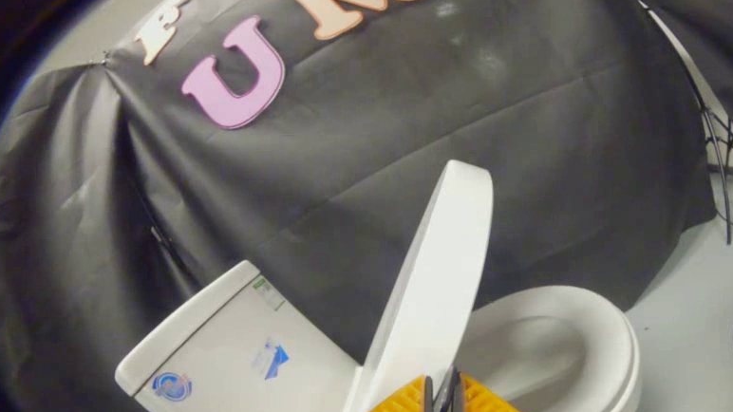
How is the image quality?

Slightly soft and grainy.

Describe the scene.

A white toilet stands in front of a dark, draped backdrop with colorful letters fixed to its top. The toilet's tank has a few stickers on it, and its lid is partly raised. Orange-yellow gripper fingers reach in from the bottom edge.

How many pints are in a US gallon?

There are 8 US pints in a US gallon.

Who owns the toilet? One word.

Unknown

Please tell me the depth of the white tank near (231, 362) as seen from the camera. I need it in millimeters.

336 mm

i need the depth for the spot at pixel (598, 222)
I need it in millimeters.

568 mm

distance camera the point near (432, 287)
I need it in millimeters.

137 mm

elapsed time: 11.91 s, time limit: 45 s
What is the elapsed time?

The elapsed time is 11.91 s.

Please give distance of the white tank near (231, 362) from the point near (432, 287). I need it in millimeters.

347 mm

